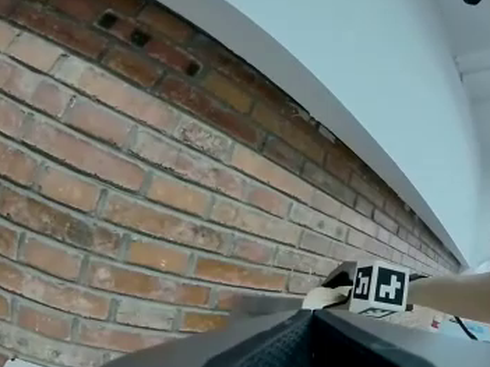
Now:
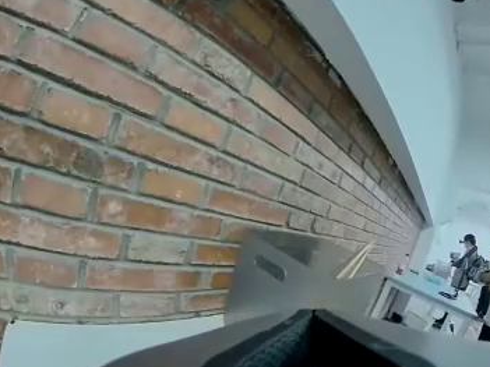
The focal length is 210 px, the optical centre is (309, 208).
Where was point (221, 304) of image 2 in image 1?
out of view
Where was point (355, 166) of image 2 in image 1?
[364, 220]
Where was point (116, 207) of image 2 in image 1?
[105, 273]
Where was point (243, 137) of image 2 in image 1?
[228, 205]
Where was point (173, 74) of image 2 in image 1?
[154, 151]
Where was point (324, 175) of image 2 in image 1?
[327, 233]
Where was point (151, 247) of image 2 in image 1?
[138, 313]
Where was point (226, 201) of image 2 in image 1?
[214, 269]
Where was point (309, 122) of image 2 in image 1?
[302, 181]
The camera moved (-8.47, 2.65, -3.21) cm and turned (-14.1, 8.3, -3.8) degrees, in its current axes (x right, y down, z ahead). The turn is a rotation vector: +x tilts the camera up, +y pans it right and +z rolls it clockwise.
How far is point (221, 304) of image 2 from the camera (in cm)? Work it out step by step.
Same point in image 1: out of view, so can't triangulate
Estimated depth ~ 46.9 cm
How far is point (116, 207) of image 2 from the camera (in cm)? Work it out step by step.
Same point in image 1: (105, 273)
Lens distortion: too large to triangulate
Estimated depth ~ 25.8 cm
